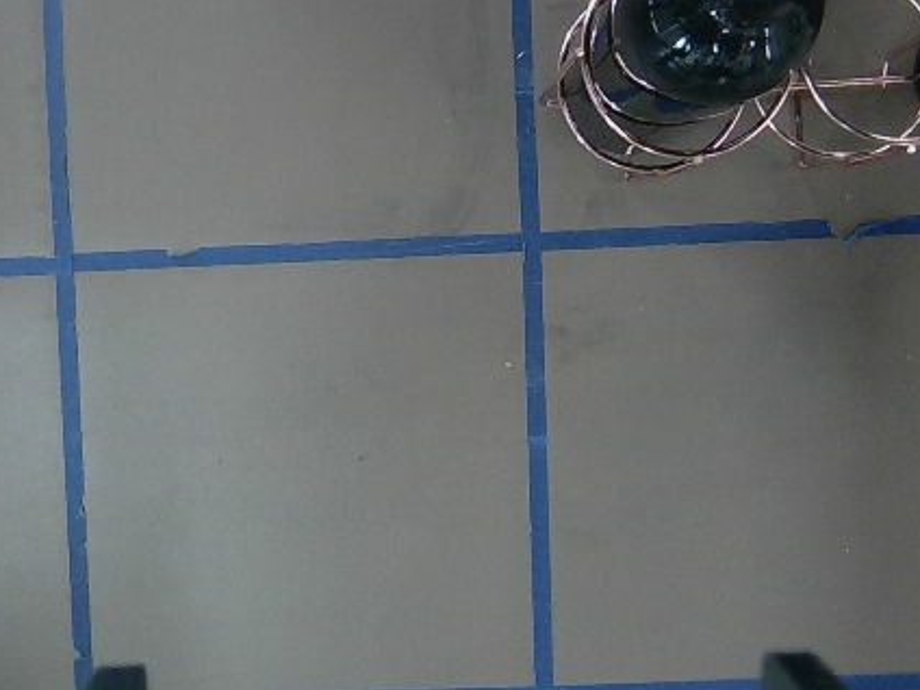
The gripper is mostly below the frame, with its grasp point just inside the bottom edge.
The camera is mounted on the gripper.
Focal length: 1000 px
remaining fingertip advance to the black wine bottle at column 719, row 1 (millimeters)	187
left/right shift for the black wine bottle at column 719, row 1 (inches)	4.0 right
